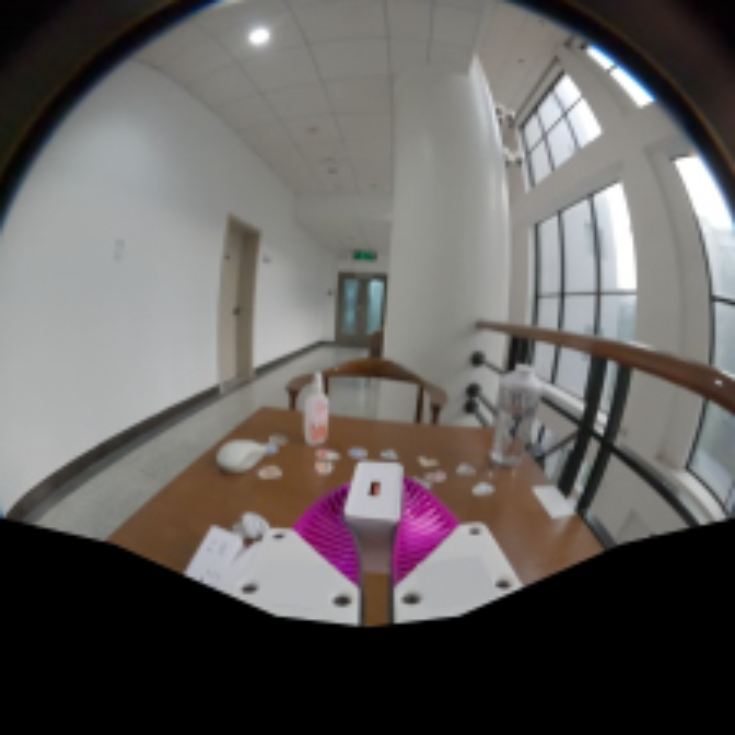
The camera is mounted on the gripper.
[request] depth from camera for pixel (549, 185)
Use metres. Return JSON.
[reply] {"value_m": 4.06}
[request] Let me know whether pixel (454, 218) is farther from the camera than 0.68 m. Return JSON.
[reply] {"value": true}
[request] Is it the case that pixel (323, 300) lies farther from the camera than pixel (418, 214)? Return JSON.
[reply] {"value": true}
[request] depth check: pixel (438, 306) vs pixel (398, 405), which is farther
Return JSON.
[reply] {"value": "pixel (398, 405)"}
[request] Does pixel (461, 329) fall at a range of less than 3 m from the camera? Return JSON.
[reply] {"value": true}
